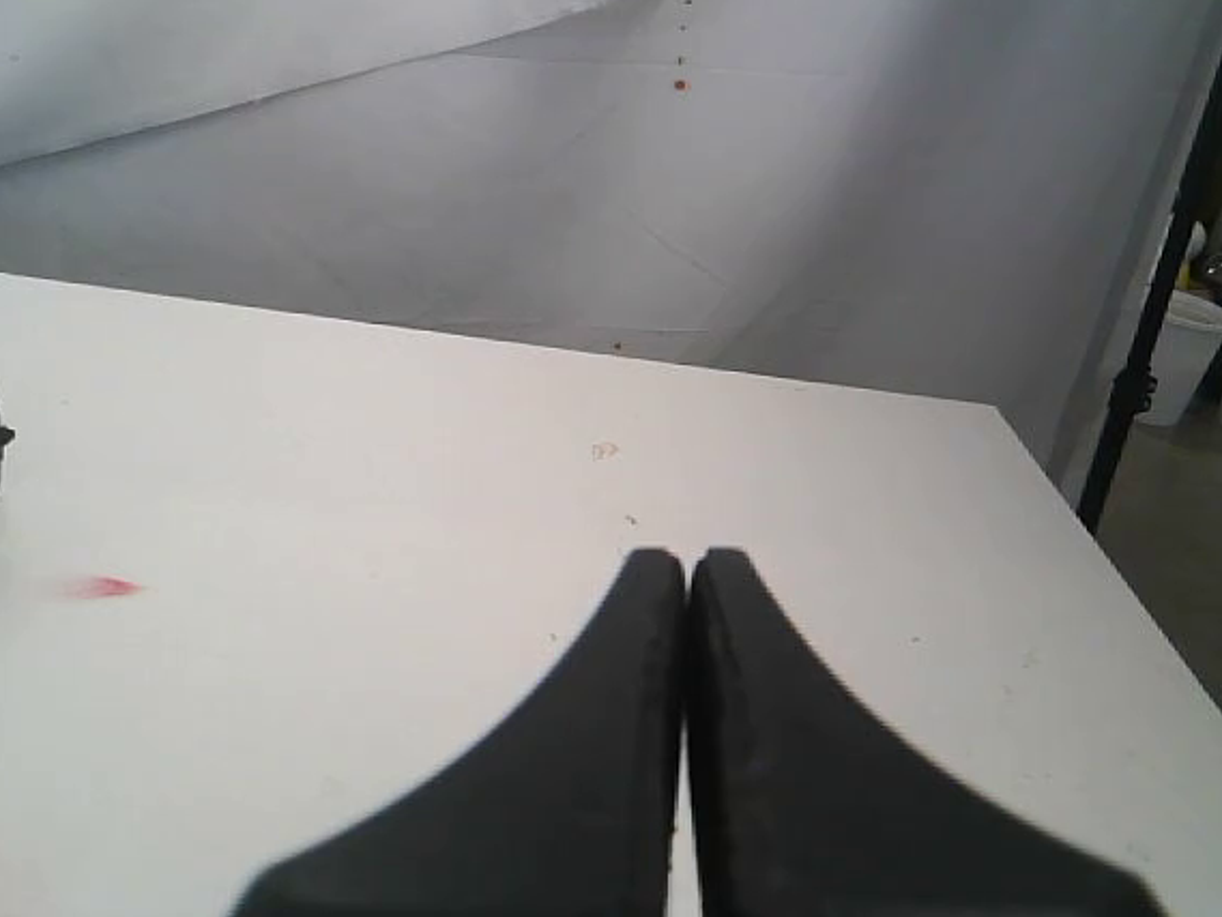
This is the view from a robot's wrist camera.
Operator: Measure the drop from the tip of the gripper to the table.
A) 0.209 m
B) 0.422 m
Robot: A)
